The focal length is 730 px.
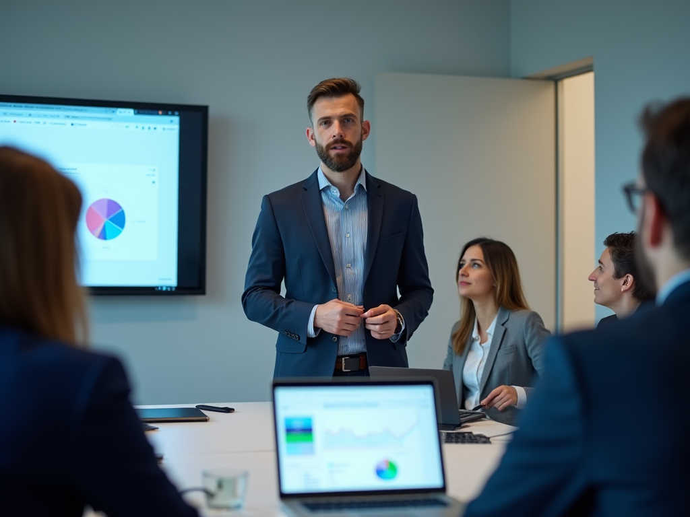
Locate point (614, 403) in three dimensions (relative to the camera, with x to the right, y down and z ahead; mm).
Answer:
(342, 184, 926)

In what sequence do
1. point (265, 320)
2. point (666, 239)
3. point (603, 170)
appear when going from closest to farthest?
point (666, 239) < point (265, 320) < point (603, 170)

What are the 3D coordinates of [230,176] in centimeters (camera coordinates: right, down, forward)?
(-66, -48, 425)

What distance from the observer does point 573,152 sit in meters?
4.71

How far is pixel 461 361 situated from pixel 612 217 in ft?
4.49

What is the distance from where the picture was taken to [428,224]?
446 cm

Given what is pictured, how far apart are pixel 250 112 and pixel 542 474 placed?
142 inches

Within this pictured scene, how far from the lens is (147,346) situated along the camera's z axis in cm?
413

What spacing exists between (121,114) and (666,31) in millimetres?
2866

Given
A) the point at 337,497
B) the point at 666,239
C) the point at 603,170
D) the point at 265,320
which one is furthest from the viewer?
the point at 603,170

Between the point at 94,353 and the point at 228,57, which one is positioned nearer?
the point at 94,353

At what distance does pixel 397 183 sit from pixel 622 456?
3.55m

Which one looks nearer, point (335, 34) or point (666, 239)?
point (666, 239)

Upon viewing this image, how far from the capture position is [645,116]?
1038mm

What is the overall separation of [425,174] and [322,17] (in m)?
1.14

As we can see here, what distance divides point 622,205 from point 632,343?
3131mm

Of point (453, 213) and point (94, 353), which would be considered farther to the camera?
point (453, 213)

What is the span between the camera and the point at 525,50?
4.68 m

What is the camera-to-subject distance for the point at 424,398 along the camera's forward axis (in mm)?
1581

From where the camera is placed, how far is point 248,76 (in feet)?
14.1

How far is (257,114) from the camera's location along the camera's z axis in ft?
14.1

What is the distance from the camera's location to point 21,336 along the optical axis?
107 cm

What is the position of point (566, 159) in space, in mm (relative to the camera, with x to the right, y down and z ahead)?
(1420, -637, 4688)
